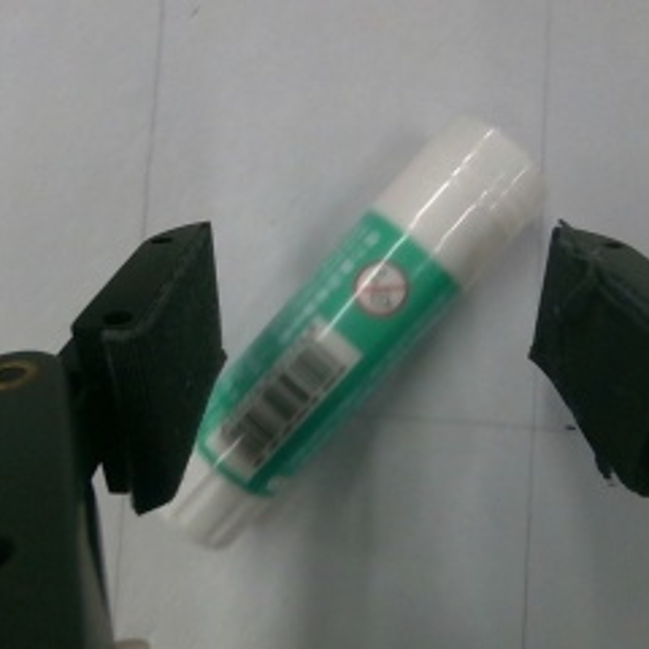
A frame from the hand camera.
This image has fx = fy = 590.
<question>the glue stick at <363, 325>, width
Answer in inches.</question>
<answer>0.9</answer>
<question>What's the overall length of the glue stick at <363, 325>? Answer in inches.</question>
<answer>3.7</answer>
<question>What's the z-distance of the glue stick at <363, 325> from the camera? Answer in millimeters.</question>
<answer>108</answer>
